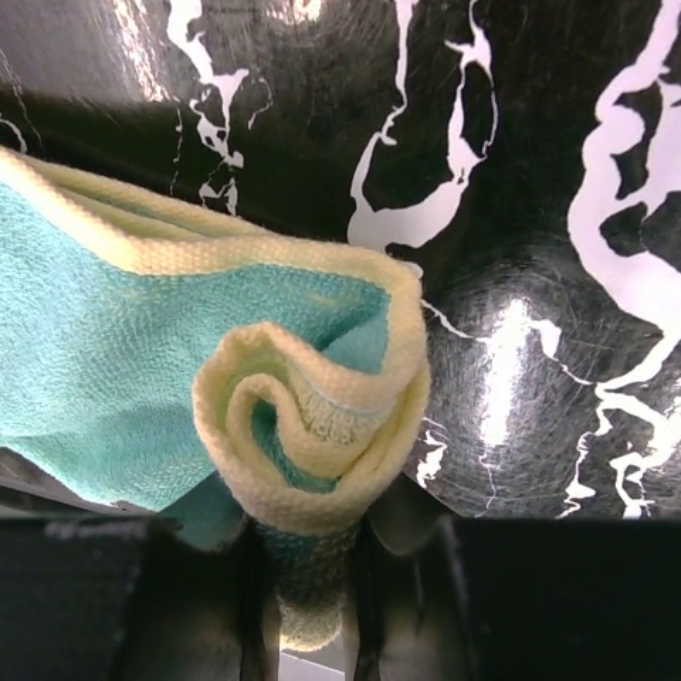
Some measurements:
**How far am I from the towel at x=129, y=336, measured at the fingertips in centimeters?**
5.1 cm

